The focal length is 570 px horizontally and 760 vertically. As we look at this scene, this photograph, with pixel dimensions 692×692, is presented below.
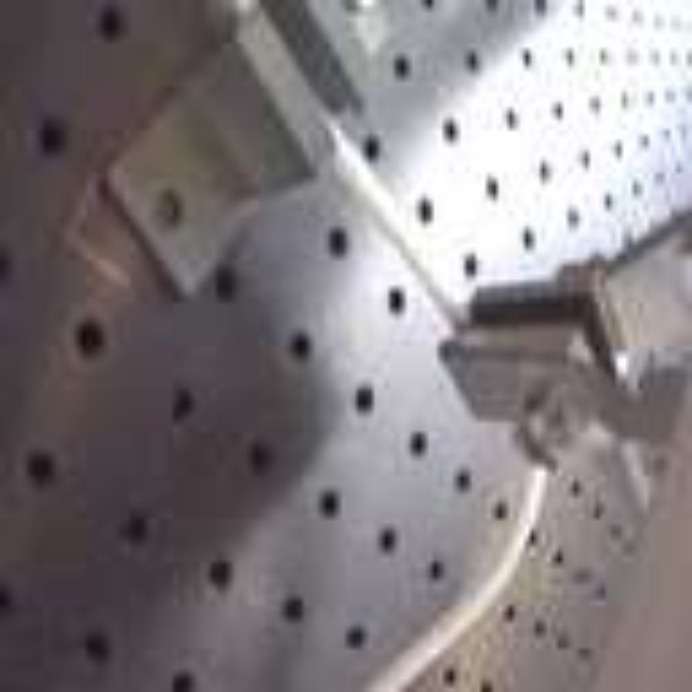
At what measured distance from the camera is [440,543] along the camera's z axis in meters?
0.189

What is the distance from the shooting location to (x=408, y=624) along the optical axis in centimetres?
18.1

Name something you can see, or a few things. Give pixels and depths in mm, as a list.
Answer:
- bracket (218, 164): 133 mm

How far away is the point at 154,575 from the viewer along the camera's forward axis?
130 mm

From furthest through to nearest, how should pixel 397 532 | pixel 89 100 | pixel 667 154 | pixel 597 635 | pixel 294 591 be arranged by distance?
1. pixel 667 154
2. pixel 597 635
3. pixel 397 532
4. pixel 294 591
5. pixel 89 100

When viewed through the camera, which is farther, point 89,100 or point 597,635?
point 597,635

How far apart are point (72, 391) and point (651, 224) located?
0.291 meters

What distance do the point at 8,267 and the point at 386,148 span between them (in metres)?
0.110

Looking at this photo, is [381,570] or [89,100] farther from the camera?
[381,570]

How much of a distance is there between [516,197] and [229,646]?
15.5 cm

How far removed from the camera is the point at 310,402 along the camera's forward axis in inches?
6.13

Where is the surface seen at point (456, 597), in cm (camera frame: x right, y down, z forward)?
(3.8, 6.7, 19.5)

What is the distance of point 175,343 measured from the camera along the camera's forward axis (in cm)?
13.2

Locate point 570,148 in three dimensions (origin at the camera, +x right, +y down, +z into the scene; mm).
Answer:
(96, -66, 231)

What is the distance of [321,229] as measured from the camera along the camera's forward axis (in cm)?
15.6

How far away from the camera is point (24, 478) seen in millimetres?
111

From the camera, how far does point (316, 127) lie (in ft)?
0.389

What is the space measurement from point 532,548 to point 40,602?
0.184 metres
